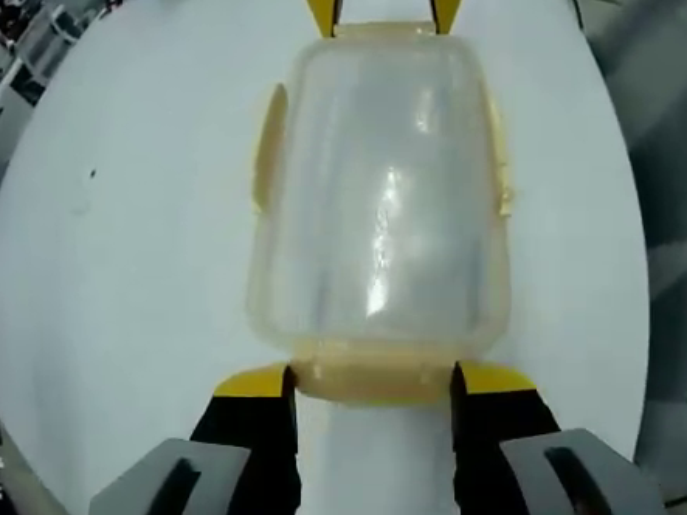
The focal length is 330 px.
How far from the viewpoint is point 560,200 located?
0.200m

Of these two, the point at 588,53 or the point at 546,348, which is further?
the point at 588,53

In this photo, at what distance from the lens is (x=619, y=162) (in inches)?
7.52

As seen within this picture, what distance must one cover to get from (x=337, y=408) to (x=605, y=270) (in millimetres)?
210

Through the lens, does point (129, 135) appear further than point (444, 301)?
Yes

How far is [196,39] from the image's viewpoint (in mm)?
354

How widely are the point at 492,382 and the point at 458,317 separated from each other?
0.276 ft

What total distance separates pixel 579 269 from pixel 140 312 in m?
0.360

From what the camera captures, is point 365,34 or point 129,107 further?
point 129,107

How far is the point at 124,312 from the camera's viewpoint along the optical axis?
0.871 ft

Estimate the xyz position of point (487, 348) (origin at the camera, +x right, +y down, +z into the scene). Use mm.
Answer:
(87, 59, 185)

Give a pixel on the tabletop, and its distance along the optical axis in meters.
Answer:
(131, 227), 0.288 meters

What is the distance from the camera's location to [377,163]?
18.8cm

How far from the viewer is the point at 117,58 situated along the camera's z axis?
1.381ft

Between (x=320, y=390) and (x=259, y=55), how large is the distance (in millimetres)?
340

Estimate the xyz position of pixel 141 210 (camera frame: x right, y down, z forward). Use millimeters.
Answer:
(-207, -41, 289)

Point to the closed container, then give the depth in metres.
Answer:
(379,203), 0.184 metres

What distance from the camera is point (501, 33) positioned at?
0.245m

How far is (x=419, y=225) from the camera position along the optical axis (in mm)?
178
